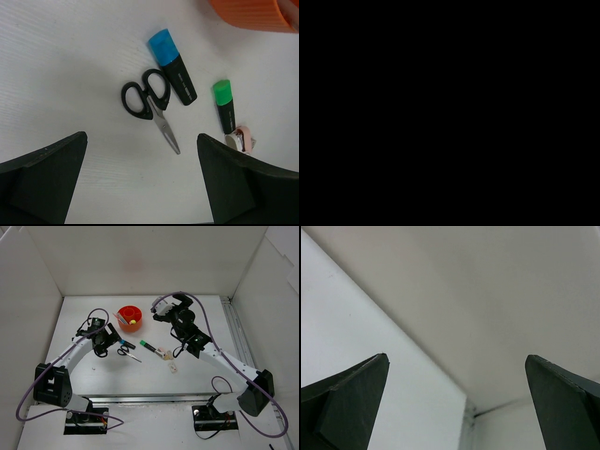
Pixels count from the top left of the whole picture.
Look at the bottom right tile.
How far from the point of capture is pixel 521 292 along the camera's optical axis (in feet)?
1.699

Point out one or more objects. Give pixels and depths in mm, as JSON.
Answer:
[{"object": "back wall", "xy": [463, 274], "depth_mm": 521}]

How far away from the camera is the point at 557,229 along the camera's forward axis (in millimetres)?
426

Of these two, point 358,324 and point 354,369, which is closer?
point 354,369

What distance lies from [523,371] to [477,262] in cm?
33.9

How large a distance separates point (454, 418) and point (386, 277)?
17.25 inches

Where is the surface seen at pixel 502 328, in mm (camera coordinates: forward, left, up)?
(588, -132, 23)

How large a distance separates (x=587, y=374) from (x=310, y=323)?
26.69 inches

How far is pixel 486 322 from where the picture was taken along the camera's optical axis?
23.05 inches

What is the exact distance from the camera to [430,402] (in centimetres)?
63.8

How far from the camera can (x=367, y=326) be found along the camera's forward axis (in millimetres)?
564

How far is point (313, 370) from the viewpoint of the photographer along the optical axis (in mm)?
426

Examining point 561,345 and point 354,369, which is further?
point 561,345

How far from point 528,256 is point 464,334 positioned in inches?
9.99

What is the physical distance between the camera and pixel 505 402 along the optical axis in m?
0.755

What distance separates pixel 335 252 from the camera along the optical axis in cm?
55.4

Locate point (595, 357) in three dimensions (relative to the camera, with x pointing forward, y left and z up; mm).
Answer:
(585, -370, -50)
